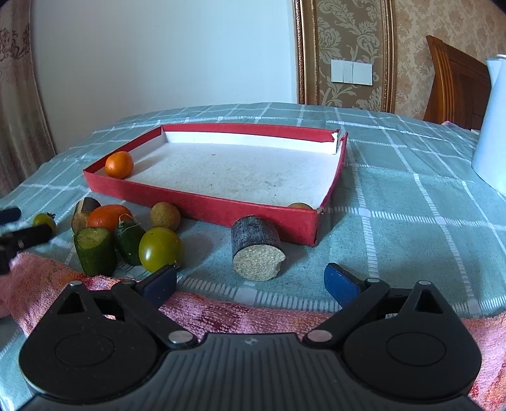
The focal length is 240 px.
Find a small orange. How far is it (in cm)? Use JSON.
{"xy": [119, 164], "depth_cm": 28.2}
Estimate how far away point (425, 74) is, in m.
0.71
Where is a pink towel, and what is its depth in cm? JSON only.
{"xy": [221, 313], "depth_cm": 12.1}
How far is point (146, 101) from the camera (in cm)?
84.6
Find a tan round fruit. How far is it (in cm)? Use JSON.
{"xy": [165, 216], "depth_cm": 19.0}
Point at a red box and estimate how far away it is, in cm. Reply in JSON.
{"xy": [253, 215], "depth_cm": 17.7}
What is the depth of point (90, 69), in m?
0.72
